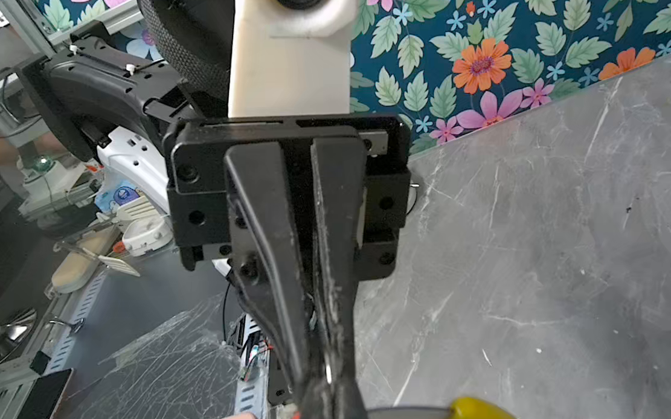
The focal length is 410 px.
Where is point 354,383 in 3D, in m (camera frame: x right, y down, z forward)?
(0.004, 0.035, 0.093)

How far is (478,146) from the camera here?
67.3 cm

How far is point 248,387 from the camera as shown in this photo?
1.713ft

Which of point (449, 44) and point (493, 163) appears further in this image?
point (449, 44)

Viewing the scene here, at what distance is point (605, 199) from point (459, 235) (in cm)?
17.9

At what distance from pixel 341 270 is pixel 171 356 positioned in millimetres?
570

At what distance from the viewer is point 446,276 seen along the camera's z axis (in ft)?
1.740

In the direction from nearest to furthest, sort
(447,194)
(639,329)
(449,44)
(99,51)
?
1. (99,51)
2. (639,329)
3. (447,194)
4. (449,44)

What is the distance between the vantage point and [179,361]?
597 millimetres

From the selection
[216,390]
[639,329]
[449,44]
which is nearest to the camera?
[639,329]

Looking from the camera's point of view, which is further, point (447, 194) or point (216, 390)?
point (447, 194)

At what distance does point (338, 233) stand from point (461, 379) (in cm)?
37.1

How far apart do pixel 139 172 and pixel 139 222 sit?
498mm

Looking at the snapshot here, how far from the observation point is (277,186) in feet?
0.453

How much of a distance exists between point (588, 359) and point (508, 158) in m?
0.306

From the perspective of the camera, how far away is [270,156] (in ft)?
0.480

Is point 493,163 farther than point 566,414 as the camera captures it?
Yes

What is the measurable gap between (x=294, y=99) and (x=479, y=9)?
1.995 ft

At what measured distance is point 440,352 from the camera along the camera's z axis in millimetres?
468

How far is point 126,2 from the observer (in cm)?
58.9

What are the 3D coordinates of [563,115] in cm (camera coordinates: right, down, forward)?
(36.6, -14.5, 64.7)

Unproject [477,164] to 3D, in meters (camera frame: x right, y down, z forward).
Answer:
(0.225, -0.070, 0.644)

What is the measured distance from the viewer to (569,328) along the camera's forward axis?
1.417ft
